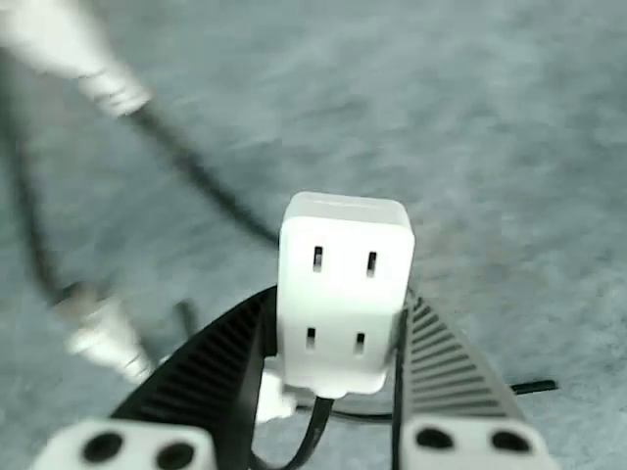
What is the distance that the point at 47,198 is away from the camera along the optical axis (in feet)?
0.523

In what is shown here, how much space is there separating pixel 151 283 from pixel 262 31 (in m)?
0.105

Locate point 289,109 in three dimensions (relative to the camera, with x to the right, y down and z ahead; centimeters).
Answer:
(-0.8, -4.1, 14.4)

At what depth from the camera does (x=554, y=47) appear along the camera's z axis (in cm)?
13.5

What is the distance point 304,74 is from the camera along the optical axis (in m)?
0.138

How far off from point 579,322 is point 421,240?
84 mm

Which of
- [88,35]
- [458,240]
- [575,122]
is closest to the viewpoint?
[88,35]

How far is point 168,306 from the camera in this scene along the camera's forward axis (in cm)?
18.4

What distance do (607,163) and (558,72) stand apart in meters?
0.039

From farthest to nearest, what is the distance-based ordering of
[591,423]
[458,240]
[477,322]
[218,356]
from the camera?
[591,423], [477,322], [458,240], [218,356]

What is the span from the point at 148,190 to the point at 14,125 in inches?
1.82

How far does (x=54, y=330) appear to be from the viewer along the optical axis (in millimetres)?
190

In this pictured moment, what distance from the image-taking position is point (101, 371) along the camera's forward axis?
202mm

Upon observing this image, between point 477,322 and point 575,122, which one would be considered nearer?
point 575,122

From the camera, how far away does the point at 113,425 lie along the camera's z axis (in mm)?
75

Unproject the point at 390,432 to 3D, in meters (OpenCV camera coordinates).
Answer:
(0.039, 0.099, 0.223)

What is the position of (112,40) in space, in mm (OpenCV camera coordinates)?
(-60, -58, 133)

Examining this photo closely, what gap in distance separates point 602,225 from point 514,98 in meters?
0.064

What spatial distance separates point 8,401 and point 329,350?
0.186 metres

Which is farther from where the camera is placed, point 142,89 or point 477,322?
point 477,322

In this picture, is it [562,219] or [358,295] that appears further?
[562,219]

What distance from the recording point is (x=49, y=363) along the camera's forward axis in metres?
0.200

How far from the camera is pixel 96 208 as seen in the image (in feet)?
0.530
